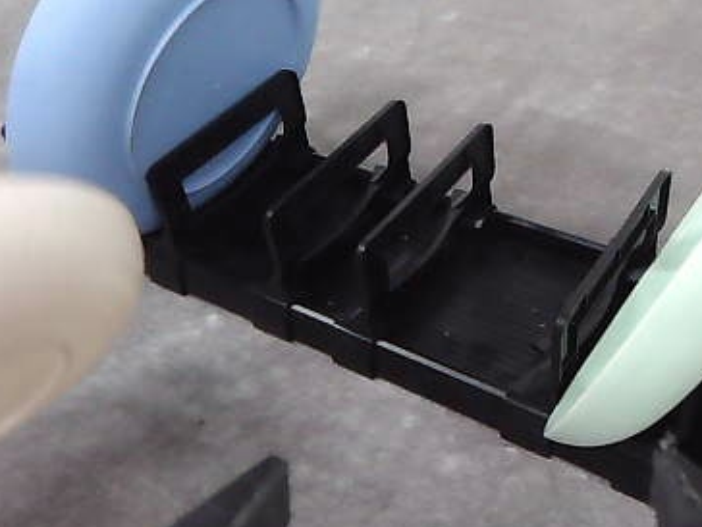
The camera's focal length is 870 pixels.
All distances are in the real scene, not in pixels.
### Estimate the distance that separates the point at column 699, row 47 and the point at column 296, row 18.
roughly 289 mm

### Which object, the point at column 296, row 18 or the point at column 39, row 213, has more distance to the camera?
the point at column 296, row 18

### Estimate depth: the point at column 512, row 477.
roughly 355 mm

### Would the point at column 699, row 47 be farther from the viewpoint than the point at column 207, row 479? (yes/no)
yes

